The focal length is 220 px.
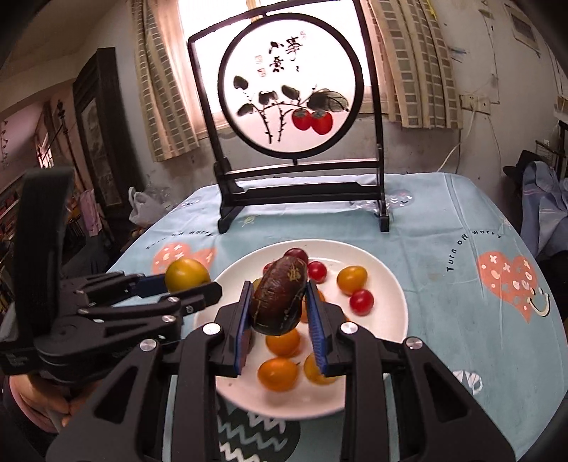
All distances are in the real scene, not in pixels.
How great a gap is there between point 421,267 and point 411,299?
0.06 m

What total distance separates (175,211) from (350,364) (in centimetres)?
66.1

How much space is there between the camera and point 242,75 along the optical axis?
353 mm

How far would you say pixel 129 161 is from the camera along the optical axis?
1.25 meters

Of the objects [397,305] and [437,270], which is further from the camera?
[437,270]

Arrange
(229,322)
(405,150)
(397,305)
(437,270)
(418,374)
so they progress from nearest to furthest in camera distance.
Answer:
(418,374), (229,322), (397,305), (437,270), (405,150)

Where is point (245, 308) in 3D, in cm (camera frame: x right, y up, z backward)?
(-1.6, -3.5, -9.4)

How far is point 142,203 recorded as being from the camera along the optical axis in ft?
3.45

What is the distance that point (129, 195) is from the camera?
104.3cm

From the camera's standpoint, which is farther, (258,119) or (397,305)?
(258,119)

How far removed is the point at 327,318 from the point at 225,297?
0.786 ft

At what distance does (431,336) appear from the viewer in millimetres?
184

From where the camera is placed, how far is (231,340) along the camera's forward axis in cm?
7.4

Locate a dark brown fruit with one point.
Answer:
(278,296)

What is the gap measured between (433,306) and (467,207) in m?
0.28

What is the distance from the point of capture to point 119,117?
3.540ft

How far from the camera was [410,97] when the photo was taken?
56.8 centimetres

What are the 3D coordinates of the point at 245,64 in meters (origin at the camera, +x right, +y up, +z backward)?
(-0.070, 0.331, -0.334)
